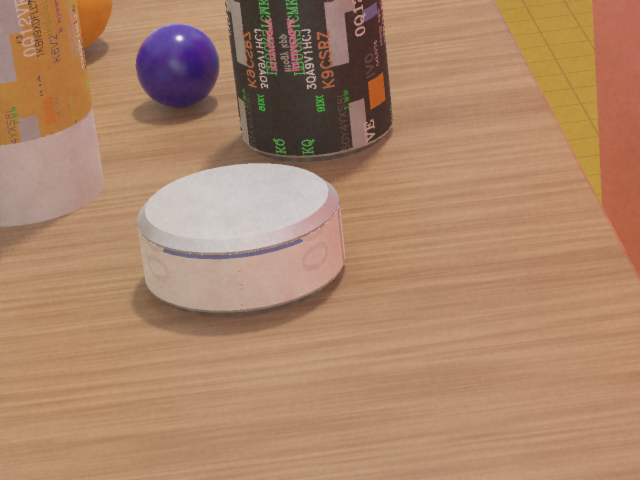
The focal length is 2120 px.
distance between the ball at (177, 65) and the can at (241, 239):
233 millimeters
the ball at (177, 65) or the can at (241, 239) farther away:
the ball
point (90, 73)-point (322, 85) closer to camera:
point (322, 85)
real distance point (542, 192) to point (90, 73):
310 millimeters
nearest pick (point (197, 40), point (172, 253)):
point (172, 253)
